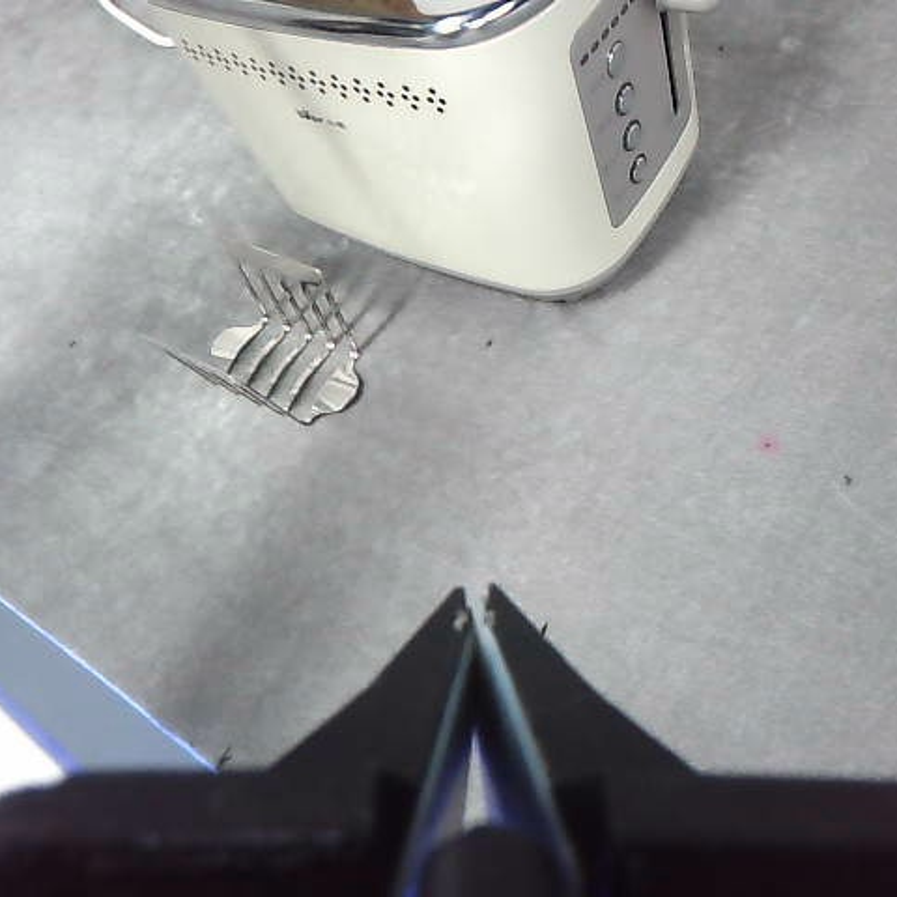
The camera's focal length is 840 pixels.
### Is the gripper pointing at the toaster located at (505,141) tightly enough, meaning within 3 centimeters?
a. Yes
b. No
b. No

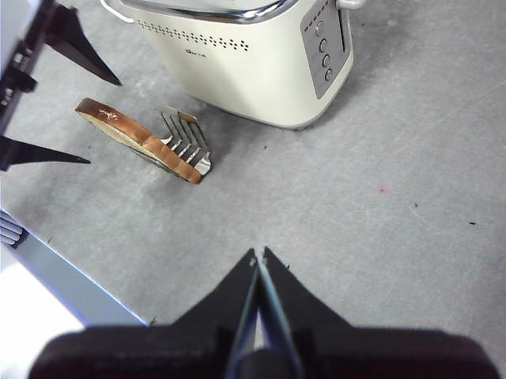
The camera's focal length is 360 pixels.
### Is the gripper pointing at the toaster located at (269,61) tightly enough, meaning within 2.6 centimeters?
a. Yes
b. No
b. No

